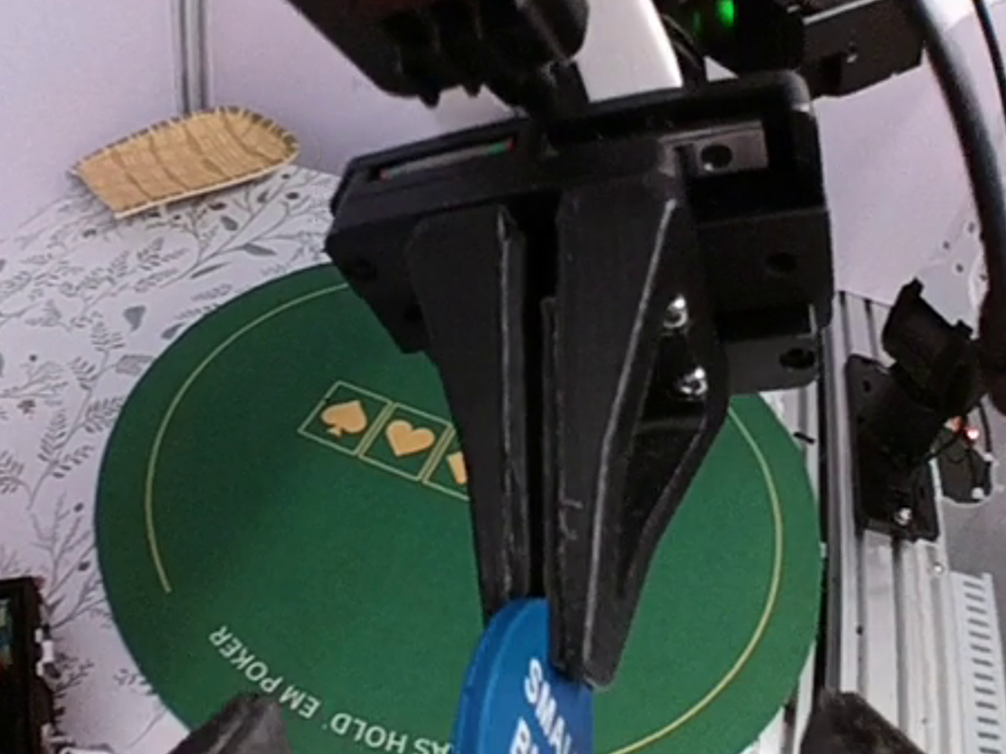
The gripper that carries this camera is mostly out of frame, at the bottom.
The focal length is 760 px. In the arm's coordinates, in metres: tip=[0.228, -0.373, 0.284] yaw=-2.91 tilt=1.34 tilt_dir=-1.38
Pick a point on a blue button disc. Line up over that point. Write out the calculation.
Blue button disc: pixel (522, 748)
Spot straight below the gripper: (546, 738)
Offset right in the image ≈ -0.004 m
Offset up in the image ≈ -0.004 m
Image right, in the arm's axes = (cos(yaw), sin(yaw)) = (cos(-2.91), sin(-2.91)) = (-0.973, -0.230)
Image up, in the arm's axes = (-sin(yaw), cos(yaw)) = (0.230, -0.973)
Move = offset right * image right + offset up * image up = -0.004 * (-0.973, -0.230) + (-0.004) * (0.230, -0.973) = (0.003, 0.005) m
Goal = tip + move = (0.228, -0.373) + (0.003, 0.005) = (0.231, -0.368) m
Distance to move = sqrt(0.003^2 + 0.005^2) = 0.006 m
Lined up before the move (within 0.02 m)? 0.006 < 0.02, so yes
